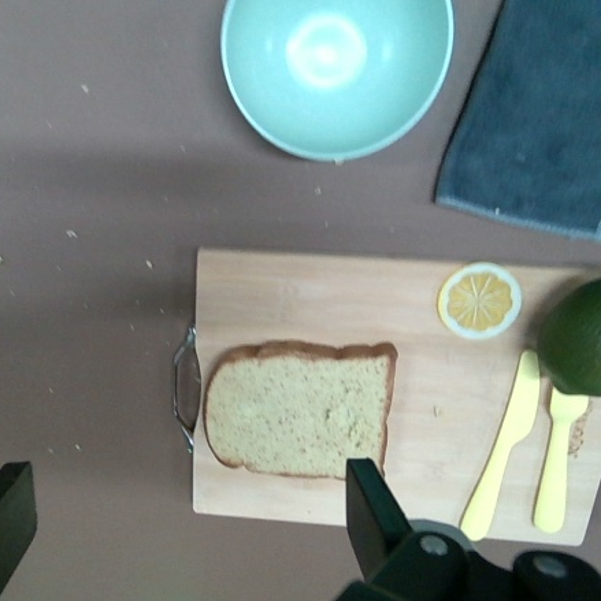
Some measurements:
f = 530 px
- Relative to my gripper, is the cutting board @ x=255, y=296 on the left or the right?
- From what I can see, right.
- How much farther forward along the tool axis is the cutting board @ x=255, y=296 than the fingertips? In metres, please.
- Close to 0.24 metres.
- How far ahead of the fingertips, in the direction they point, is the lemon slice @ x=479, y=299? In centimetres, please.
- Approx. 22 centimetres.
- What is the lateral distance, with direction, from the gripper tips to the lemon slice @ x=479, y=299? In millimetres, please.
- 197 millimetres right, roughly.
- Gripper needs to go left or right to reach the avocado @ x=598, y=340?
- For the avocado @ x=598, y=340, it's right.
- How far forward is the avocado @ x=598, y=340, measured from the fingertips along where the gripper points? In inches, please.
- About 6 inches.
